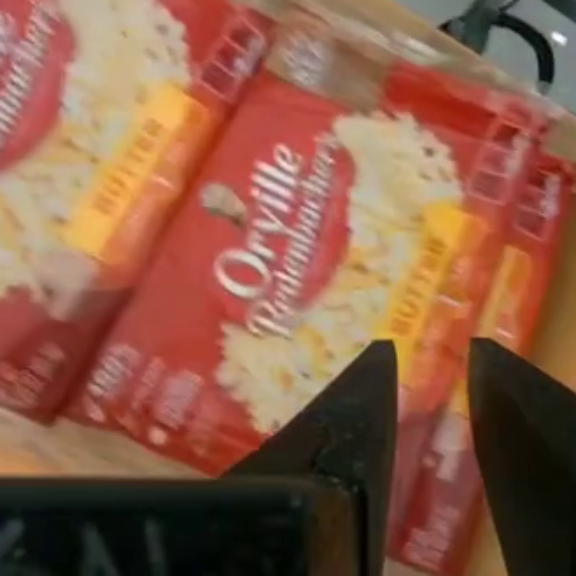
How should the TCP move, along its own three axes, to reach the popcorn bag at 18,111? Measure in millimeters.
Go 114 millimeters left, 40 millimeters up and 72 millimeters forward.

